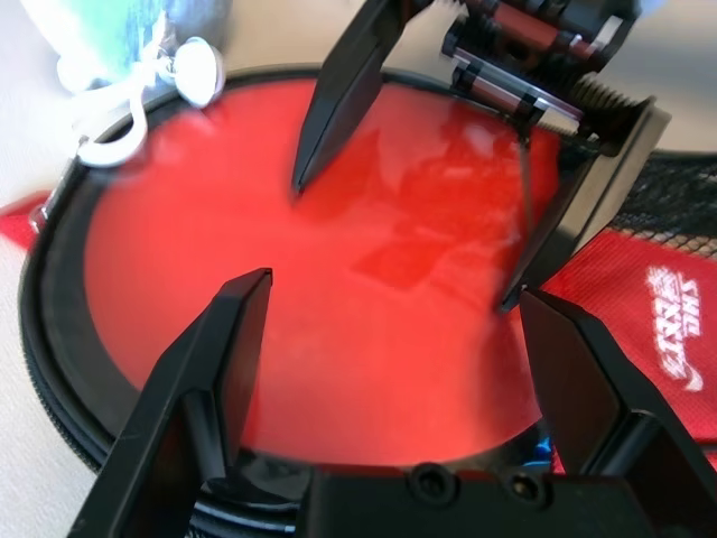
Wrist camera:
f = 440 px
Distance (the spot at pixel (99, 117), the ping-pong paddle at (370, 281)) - 13.6 centimetres
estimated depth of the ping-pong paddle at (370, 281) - 15.6 centimetres
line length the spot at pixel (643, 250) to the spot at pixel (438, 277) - 8.5 centimetres
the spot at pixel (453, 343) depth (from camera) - 14.6 centimetres
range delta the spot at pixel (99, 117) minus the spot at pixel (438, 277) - 2.5 centimetres
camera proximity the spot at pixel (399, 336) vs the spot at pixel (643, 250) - the spot at pixel (399, 336)
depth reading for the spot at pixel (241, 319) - 9.6 centimetres
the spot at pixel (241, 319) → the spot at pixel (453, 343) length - 7.7 centimetres
